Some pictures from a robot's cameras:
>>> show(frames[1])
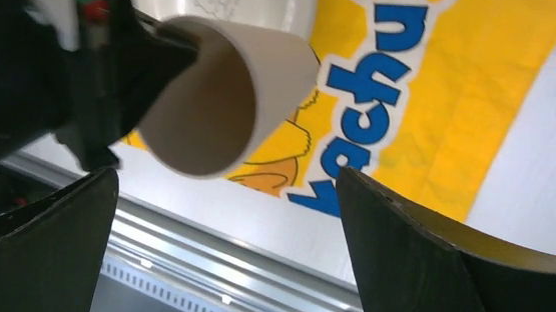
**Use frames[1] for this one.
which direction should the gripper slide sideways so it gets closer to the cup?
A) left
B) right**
A)

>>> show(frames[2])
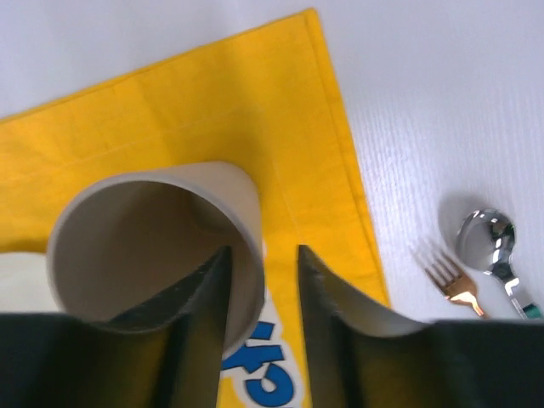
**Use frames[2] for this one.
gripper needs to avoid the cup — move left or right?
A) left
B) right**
B)

